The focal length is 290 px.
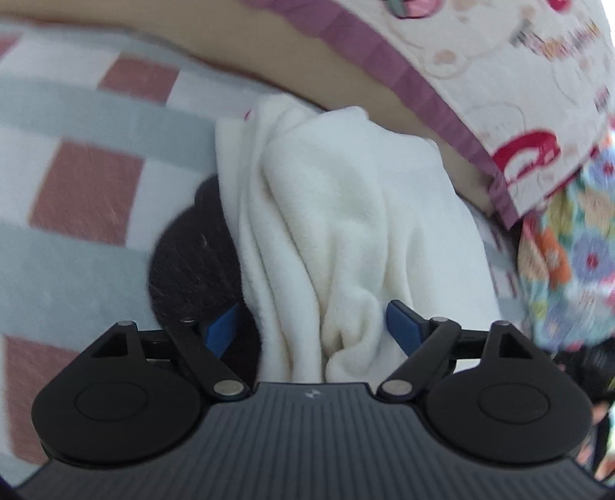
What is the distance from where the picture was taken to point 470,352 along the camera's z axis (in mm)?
87

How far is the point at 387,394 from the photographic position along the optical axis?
60 millimetres

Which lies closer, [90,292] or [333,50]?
[90,292]

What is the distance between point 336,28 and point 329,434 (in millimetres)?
320

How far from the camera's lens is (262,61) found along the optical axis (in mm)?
267

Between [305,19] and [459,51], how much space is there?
0.183 metres

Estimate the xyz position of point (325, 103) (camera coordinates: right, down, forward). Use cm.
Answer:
(1.6, -17.5, 32.6)

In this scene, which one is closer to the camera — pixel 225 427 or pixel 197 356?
pixel 225 427

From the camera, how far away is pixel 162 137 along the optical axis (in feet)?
0.609

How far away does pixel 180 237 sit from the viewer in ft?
0.558

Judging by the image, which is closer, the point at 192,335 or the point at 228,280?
the point at 192,335

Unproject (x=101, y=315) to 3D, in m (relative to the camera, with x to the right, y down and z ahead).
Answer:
(-0.114, 0.038, 0.121)

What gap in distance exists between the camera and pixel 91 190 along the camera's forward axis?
0.461 feet

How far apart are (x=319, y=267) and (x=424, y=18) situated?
289 mm

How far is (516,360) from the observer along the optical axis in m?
0.063

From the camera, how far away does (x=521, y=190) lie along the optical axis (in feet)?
1.862

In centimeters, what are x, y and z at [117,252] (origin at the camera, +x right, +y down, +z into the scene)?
(-11.4, 0.5, 14.0)

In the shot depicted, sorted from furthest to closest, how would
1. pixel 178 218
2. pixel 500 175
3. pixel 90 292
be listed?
1. pixel 500 175
2. pixel 178 218
3. pixel 90 292

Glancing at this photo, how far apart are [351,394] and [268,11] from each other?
1.012 ft

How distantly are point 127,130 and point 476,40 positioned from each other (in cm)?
37.2

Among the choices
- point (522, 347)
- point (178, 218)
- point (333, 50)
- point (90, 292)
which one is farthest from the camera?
point (333, 50)

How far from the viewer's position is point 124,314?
0.131m

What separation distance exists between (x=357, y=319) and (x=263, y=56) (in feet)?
0.922
